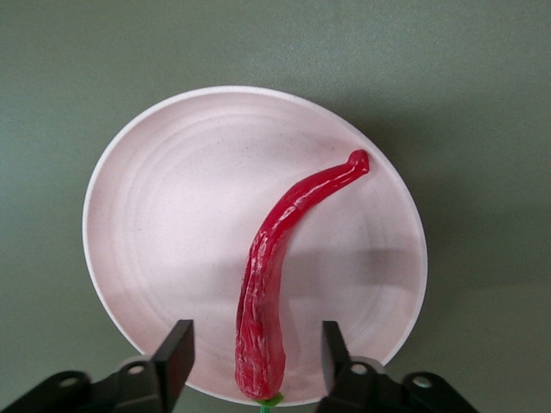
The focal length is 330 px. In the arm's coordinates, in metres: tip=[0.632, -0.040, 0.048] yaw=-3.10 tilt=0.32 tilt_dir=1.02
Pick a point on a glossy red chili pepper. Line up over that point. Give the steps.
Glossy red chili pepper: at (275, 268)
Spot straight below the gripper: (269, 301)
Error right in the image ≈ 0.004 m
Error up in the image ≈ 0.019 m
Image right, in the arm's axes = (cos(yaw), sin(yaw)) = (cos(-3.10), sin(-3.10)) = (-0.999, -0.042)
Image up, in the arm's axes = (-sin(yaw), cos(yaw)) = (0.042, -0.999)
Move = error right × image right + error up × image up = 0.004 × (-0.999, -0.042) + 0.019 × (0.042, -0.999) = (-0.003, -0.019) m
Target = tip + move = (0.632, -0.040) + (-0.003, -0.019) = (0.629, -0.059) m
Distance to move = √((-0.003)² + (-0.019)²) = 0.019 m
Lined up to begin with (within 0.02 m)? 0.019 < 0.02, so yes
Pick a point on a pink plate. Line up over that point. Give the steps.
Pink plate: at (156, 216)
Spot straight below the gripper: (269, 301)
Error right in the image ≈ -0.070 m
Error up in the image ≈ 0.044 m
Image right, in the arm's axes = (cos(yaw), sin(yaw)) = (cos(-3.10), sin(-3.10)) = (-0.999, -0.042)
Image up, in the arm's axes = (-sin(yaw), cos(yaw)) = (0.042, -0.999)
Move = error right × image right + error up × image up = -0.070 × (-0.999, -0.042) + 0.044 × (0.042, -0.999) = (0.072, -0.041) m
Target = tip + move = (0.632, -0.040) + (0.072, -0.041) = (0.704, -0.081) m
Distance to move = √(0.072² + (-0.041)²) = 0.083 m
Lined up to begin with (within 0.02 m)? 0.083 ≥ 0.02, so no
